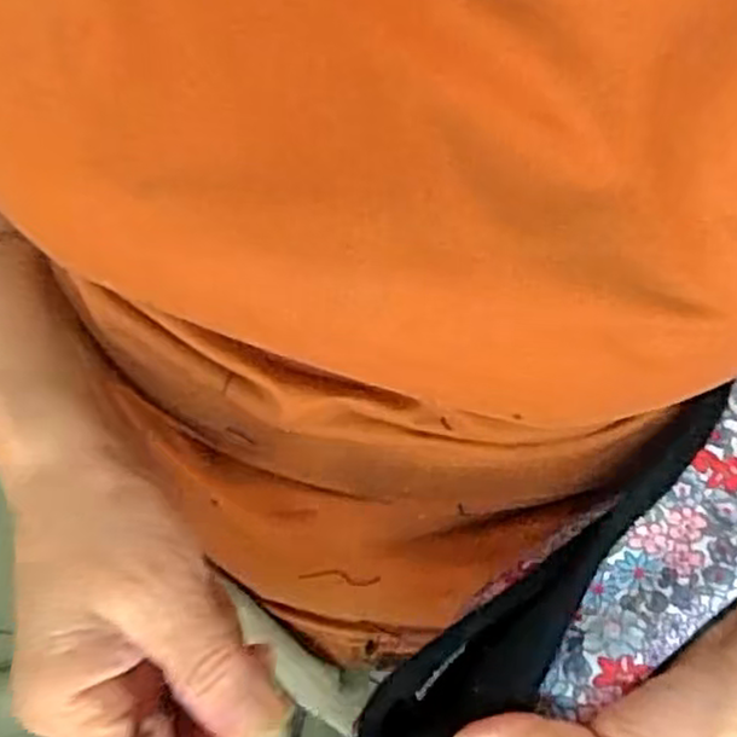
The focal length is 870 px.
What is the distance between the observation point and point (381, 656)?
0.395 meters

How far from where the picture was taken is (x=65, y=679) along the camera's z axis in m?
0.239

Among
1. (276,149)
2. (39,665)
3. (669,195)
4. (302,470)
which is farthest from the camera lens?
(302,470)

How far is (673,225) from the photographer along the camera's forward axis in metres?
0.177

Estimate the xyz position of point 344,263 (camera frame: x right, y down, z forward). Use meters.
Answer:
(-0.004, -0.025, 0.212)

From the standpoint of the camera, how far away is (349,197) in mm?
206

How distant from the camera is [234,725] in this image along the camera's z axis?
9.49 inches

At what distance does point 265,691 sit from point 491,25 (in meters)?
0.182

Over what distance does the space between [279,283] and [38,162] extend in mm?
63

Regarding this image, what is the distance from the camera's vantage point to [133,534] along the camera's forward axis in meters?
0.247

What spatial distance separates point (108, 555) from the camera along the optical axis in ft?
0.802

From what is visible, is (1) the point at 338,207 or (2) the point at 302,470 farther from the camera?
(2) the point at 302,470

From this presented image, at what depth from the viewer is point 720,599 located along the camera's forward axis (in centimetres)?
23.3

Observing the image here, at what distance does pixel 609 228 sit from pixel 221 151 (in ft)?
0.295

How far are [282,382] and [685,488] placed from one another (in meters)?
0.123

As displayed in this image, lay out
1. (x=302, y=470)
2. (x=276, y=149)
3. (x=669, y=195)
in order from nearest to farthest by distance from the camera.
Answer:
(x=669, y=195), (x=276, y=149), (x=302, y=470)

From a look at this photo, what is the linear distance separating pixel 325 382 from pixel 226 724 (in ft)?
0.320

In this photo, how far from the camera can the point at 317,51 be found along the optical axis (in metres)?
0.194

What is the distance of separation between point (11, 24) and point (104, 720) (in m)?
0.172

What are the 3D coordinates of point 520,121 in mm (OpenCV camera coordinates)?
(33, -52, 184)

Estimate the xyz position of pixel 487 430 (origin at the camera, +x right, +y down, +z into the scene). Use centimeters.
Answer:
(3.6, 1.9, 25.3)
